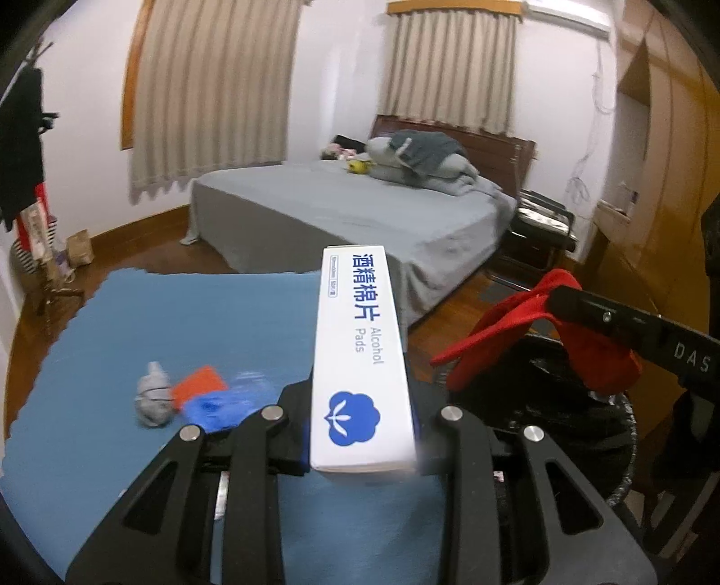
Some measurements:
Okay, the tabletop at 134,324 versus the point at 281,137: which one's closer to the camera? The tabletop at 134,324 is nearer the lens.
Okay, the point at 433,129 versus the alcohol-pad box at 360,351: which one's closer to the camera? The alcohol-pad box at 360,351 is nearer the lens.
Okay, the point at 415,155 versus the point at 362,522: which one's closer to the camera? The point at 362,522 is nearer the lens.
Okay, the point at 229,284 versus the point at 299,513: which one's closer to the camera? The point at 299,513 is nearer the lens.
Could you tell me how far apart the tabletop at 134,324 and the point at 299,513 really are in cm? approx 37.5 centimetres
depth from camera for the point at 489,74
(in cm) Depth: 178.5 centimetres.
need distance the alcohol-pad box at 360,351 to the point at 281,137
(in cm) It's about 296.9 centimetres.
